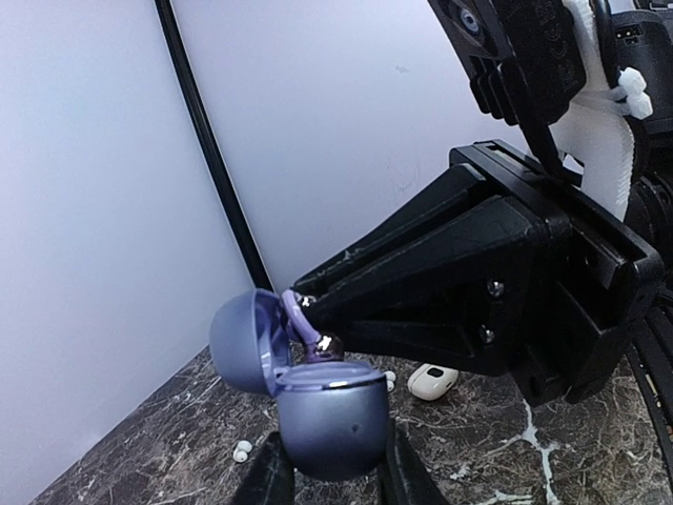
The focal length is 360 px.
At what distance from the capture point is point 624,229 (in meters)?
0.079

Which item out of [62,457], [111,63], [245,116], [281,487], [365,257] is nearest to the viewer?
[281,487]

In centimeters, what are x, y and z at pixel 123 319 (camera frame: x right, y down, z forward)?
(-37.8, 12.0, 58.6)

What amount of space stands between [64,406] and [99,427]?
0.075 meters

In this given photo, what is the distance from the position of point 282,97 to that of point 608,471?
82.8 centimetres

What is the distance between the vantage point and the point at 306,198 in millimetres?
821

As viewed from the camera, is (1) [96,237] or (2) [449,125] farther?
(2) [449,125]

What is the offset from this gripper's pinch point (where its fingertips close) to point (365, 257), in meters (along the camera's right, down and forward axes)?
(0.010, -0.053, 0.026)

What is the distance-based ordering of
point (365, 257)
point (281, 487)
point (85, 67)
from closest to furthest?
1. point (281, 487)
2. point (365, 257)
3. point (85, 67)

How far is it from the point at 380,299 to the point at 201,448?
15.81 inches

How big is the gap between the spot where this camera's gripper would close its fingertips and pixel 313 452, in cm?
2.6

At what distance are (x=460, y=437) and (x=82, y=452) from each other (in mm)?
575

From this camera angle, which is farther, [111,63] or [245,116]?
[245,116]

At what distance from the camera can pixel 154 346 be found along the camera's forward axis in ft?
2.069

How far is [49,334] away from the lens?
45.2 cm

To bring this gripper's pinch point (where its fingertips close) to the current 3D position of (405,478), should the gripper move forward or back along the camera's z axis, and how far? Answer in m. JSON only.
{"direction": "back", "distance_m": 0.028}

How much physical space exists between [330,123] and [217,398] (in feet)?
1.877

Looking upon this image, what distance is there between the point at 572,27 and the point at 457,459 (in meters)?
0.311

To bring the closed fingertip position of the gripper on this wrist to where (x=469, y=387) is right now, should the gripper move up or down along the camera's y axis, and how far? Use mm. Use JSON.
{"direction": "down", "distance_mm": 87}

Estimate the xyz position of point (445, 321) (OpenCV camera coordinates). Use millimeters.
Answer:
(43, 25, 126)

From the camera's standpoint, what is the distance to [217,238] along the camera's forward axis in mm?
850

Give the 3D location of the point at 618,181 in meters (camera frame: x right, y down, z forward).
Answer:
(0.085, -0.021, 0.080)

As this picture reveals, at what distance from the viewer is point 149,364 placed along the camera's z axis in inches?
24.09

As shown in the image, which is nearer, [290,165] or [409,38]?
[409,38]

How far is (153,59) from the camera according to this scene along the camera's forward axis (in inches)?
28.63

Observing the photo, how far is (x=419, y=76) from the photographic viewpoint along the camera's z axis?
0.623m

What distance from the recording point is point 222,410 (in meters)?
0.458
